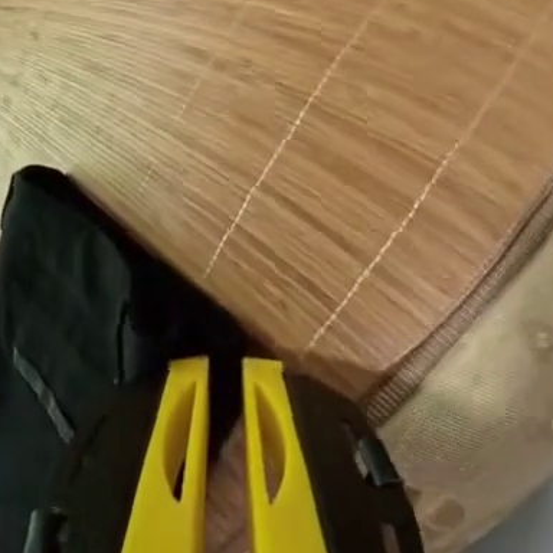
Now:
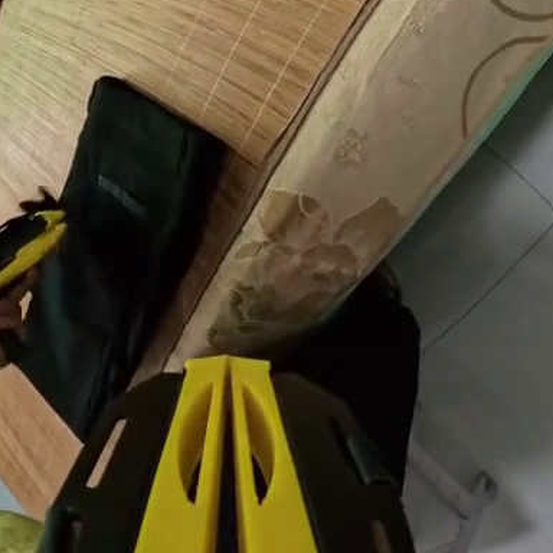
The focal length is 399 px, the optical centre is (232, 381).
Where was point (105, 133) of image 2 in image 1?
[25, 276]
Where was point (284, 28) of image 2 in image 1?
[426, 93]
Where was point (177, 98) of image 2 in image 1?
[159, 224]
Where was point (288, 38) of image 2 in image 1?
[438, 118]
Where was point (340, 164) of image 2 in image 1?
[525, 440]
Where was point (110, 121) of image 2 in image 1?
[32, 257]
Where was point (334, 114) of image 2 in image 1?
[544, 329]
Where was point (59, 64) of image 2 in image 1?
out of view
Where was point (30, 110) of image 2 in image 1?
out of view
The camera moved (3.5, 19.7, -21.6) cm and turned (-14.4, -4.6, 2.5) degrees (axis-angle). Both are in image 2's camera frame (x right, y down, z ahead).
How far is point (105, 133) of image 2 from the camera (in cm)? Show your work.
In image 1: (25, 276)
Lens distortion: too large to triangulate
Estimated depth ≈ 46.0 cm
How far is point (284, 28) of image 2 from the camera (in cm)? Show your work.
In image 1: (426, 93)
Lens distortion: too large to triangulate
Estimated depth ≈ 30.9 cm
